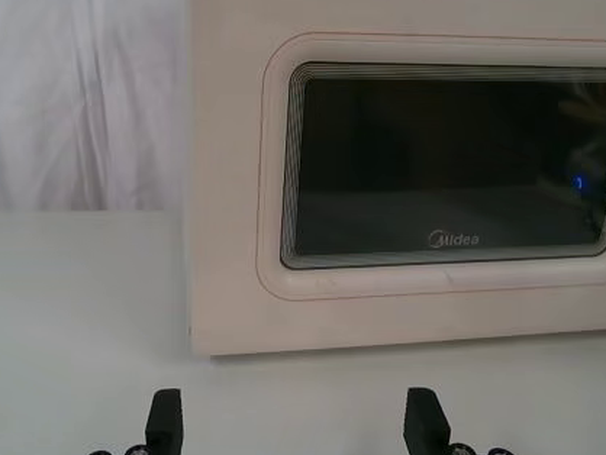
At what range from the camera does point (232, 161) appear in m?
0.317

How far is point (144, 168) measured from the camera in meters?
0.686

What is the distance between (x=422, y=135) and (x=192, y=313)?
176mm

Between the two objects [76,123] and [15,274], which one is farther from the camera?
[76,123]

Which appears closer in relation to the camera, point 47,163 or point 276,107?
point 276,107

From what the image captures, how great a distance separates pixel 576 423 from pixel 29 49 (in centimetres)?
61.7

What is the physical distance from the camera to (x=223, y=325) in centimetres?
36.1

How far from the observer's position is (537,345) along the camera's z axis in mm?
427

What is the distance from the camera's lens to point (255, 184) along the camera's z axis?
32.8 centimetres

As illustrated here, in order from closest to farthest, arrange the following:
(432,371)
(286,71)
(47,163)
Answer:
(286,71) → (432,371) → (47,163)

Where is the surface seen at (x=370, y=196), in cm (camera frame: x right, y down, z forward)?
(4.0, -1.9, 35.5)

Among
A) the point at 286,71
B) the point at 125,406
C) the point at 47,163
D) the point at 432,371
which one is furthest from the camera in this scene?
the point at 47,163

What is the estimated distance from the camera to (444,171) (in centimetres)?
35.9

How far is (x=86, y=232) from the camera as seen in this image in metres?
0.576

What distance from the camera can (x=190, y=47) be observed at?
11.22 inches

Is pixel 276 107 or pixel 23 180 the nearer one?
pixel 276 107

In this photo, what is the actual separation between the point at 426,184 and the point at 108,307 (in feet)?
0.862

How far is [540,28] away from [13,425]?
0.377 metres

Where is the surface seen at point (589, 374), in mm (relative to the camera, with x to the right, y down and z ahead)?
(192, 99, 402)

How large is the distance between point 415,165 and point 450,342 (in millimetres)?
143

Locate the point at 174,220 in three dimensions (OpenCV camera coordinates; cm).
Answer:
(-13.9, -0.7, 61.5)

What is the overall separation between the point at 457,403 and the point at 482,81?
0.196 m

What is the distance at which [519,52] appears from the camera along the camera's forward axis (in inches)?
12.96
